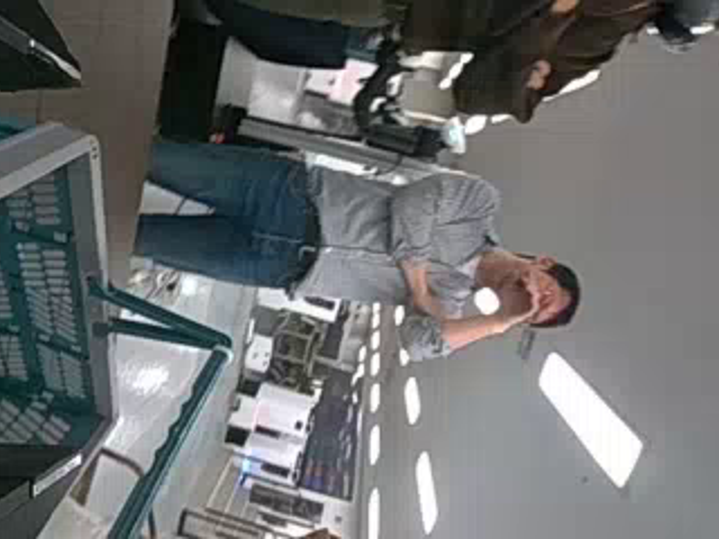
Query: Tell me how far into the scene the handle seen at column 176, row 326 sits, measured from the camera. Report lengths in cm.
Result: 38.6
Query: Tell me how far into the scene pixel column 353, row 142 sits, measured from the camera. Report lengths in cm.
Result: 215.3
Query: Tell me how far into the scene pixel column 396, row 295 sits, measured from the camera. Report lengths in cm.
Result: 134.9
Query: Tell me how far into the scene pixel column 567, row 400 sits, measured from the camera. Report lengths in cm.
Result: 313.7
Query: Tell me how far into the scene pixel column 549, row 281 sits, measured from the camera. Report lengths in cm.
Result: 133.7
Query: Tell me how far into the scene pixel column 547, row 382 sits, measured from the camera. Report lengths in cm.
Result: 341.3
